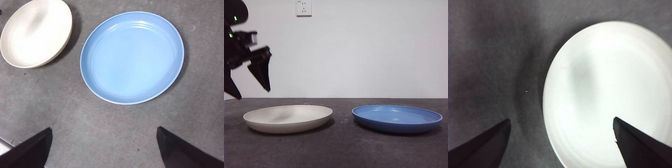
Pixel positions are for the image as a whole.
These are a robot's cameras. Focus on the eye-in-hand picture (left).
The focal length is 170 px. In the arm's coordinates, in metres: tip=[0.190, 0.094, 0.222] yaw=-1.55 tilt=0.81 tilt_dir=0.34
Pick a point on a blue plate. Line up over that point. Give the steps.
Blue plate: at (132, 57)
Going straight down, the gripper lands at: (140, 150)
Offset right in the image ≈ -0.001 m
Offset up in the image ≈ 0.182 m
Image right, in the arm's axes = (cos(yaw), sin(yaw)) = (cos(-1.55), sin(-1.55)) = (0.021, -1.000)
Image up, in the arm's axes = (-sin(yaw), cos(yaw)) = (1.000, 0.021)
Move = offset right × image right + offset up × image up = -0.001 × (0.021, -1.000) + 0.182 × (1.000, 0.021) = (0.182, 0.005) m
New position = tip + move = (0.190, 0.094) + (0.182, 0.005) = (0.372, 0.099) m
Distance to move = √(0.182² + 0.005²) = 0.182 m
Lined up already (within 0.02 m)? 0.182 ≥ 0.02, so no
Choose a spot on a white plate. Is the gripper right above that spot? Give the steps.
White plate: at (36, 32)
Going straight down, the gripper lands at: (140, 150)
Offset right in the image ≈ -0.241 m
Offset up in the image ≈ 0.290 m
Image right, in the arm's axes = (cos(yaw), sin(yaw)) = (cos(-1.55), sin(-1.55)) = (0.021, -1.000)
Image up, in the arm's axes = (-sin(yaw), cos(yaw)) = (1.000, 0.021)
Move = offset right × image right + offset up × image up = -0.241 × (0.021, -1.000) + 0.290 × (1.000, 0.021) = (0.285, 0.247) m
New position = tip + move = (0.190, 0.094) + (0.285, 0.247) = (0.475, 0.341) m
Distance to move = √(0.285² + 0.247²) = 0.377 m
Lined up (within 0.02 m)? 0.377 ≥ 0.02, so no
